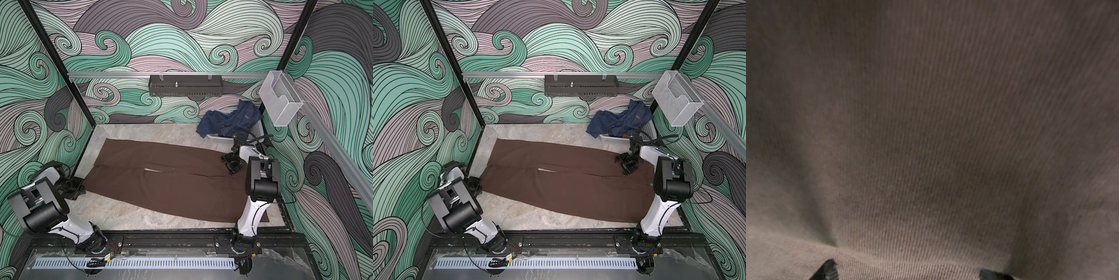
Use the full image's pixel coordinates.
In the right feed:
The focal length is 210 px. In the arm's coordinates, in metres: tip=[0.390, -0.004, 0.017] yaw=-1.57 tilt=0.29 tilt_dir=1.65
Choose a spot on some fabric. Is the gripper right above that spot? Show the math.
Fabric: pixel (925, 112)
Going straight down, the gripper lands at: (911, 255)
Offset right in the image: about 0.003 m
Offset up in the image: about 0.065 m
Image right, in the arm's axes = (cos(yaw), sin(yaw)) = (cos(-1.57), sin(-1.57)) = (0.001, -1.000)
Image up, in the arm's axes = (-sin(yaw), cos(yaw)) = (1.000, 0.001)
Move = offset right * image right + offset up * image up = 0.003 * (0.001, -1.000) + 0.065 * (1.000, 0.001) = (0.065, -0.003) m
New position = tip + move = (0.390, -0.004) + (0.065, -0.003) = (0.455, -0.007) m
Distance to move = sqrt(0.065^2 + (-0.003)^2) = 0.065 m
Lined up (within 0.02 m)? 0.065 >= 0.02, so no
